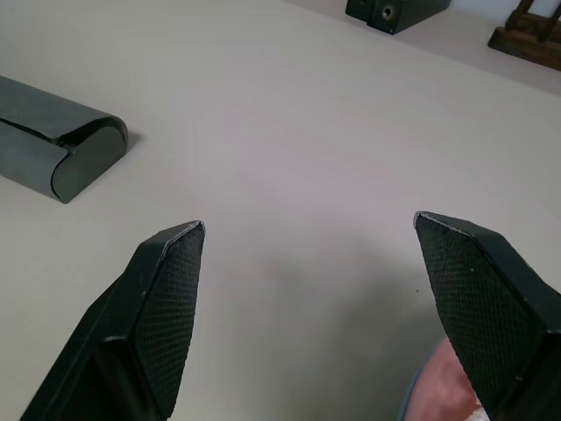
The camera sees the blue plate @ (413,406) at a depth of 12.6cm.
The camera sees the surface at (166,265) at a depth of 7.1cm.
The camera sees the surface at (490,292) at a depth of 6.8cm.
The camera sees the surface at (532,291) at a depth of 6.2cm.
